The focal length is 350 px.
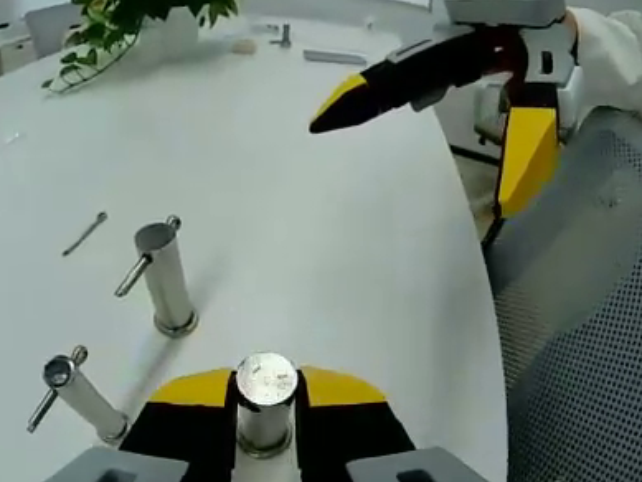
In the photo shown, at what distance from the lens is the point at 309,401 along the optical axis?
8.9 centimetres

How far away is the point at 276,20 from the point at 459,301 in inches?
60.61

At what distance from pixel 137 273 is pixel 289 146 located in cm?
26.9

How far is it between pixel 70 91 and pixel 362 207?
0.586 m

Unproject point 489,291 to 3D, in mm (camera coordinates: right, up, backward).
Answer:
(127, -38, -239)

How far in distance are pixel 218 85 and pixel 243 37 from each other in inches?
22.48

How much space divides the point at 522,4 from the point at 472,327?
0.645 ft

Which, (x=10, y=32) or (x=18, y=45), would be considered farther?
(x=10, y=32)

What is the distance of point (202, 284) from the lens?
209 mm

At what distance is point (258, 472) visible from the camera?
0.430ft

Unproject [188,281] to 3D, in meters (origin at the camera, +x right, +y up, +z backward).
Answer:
(-0.083, -0.027, -0.209)

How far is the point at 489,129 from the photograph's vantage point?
4.574ft

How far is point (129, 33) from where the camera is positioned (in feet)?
1.703

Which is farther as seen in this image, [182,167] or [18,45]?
[18,45]

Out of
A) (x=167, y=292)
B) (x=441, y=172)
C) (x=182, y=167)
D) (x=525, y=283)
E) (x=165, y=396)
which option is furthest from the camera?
(x=441, y=172)

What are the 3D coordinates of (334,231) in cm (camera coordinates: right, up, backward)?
(1.0, 0.7, -26.7)

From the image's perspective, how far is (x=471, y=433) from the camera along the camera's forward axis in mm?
156

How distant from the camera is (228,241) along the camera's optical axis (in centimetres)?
24.2

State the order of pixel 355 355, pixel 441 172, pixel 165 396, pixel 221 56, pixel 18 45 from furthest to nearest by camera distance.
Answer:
pixel 18 45 > pixel 221 56 > pixel 441 172 > pixel 355 355 > pixel 165 396

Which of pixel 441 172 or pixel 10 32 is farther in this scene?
pixel 10 32

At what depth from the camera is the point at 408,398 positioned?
171 mm

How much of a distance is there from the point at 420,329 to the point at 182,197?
211mm

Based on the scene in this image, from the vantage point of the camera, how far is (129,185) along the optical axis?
0.277m
